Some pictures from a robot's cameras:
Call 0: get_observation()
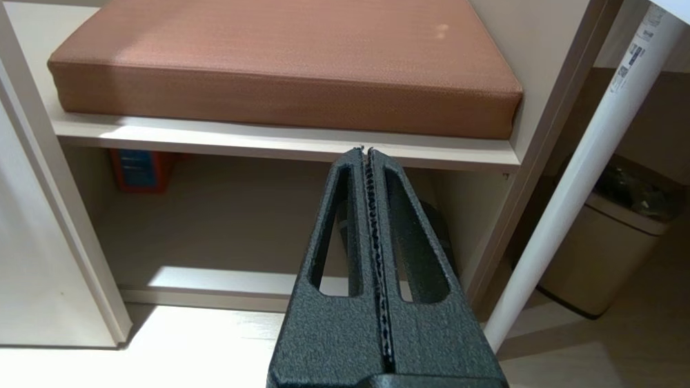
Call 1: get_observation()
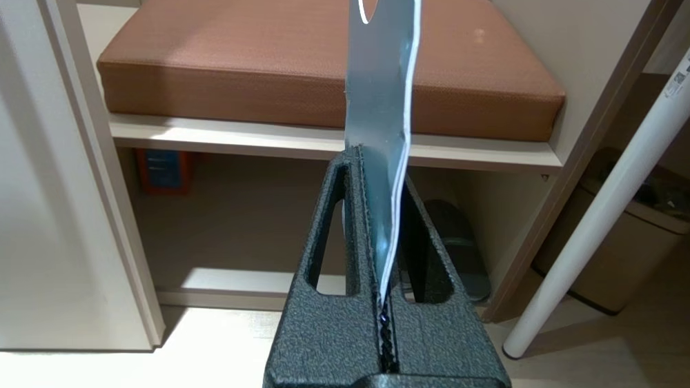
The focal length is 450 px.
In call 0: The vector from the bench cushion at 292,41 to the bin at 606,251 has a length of 0.699 m.
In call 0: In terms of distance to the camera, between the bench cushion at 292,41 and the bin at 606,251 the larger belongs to the bin.
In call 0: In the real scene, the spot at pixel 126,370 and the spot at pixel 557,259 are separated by 0.879 m, point to point.
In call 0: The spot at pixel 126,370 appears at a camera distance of 0.809 m.
